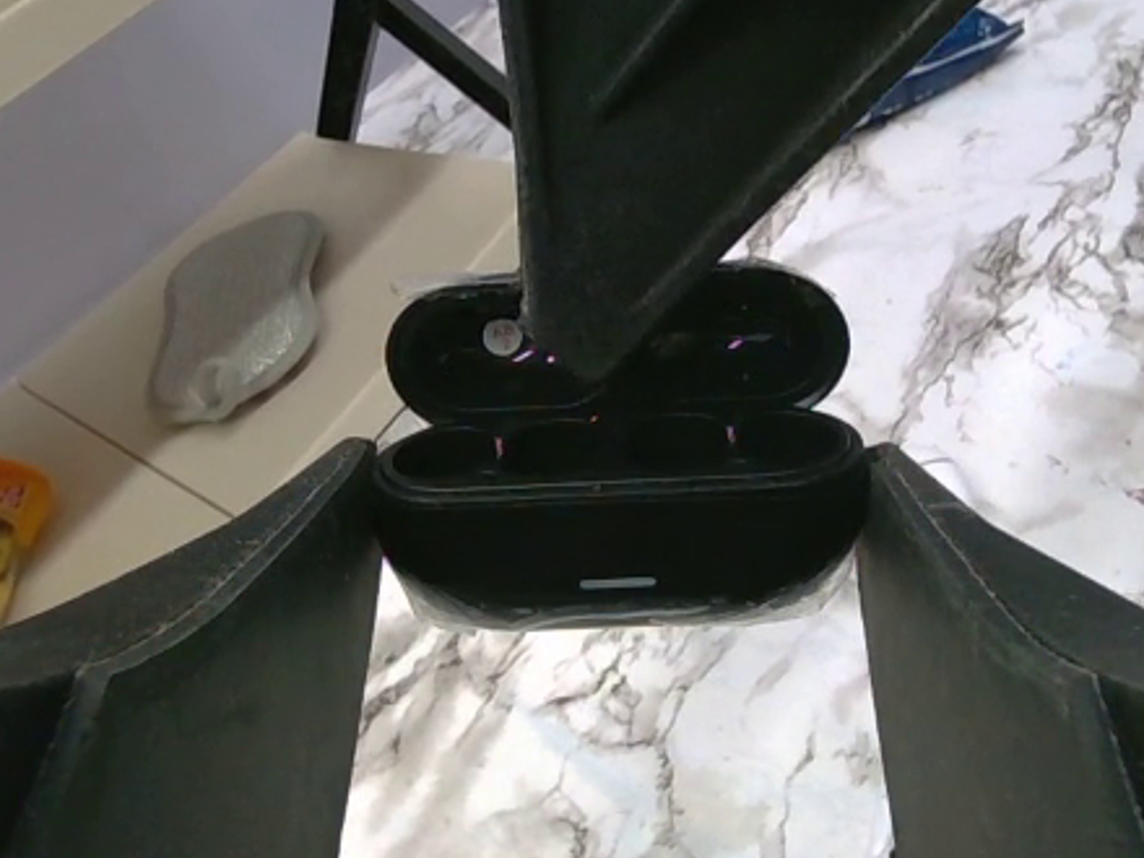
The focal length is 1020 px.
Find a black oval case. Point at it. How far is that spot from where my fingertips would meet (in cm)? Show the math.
Where the fingertips would meet: pixel (626, 471), depth: about 14.9 cm
Black oval case: pixel (672, 492), depth: about 12.6 cm
Ahead = object depth - fingertip depth = 12.6 - 14.9 = -2.3 cm
Right of the fingertips: about 0.7 cm
Down from the fingertips: about 0.0 cm
Straight-line distance = sqrt(ahead^2 + right^2 + down^2) = sqrt((-2.3)^2 + 0.7^2 + 0.0^2) = 2.4 cm
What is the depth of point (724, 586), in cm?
13.1
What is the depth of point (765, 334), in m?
0.140
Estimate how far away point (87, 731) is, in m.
0.068
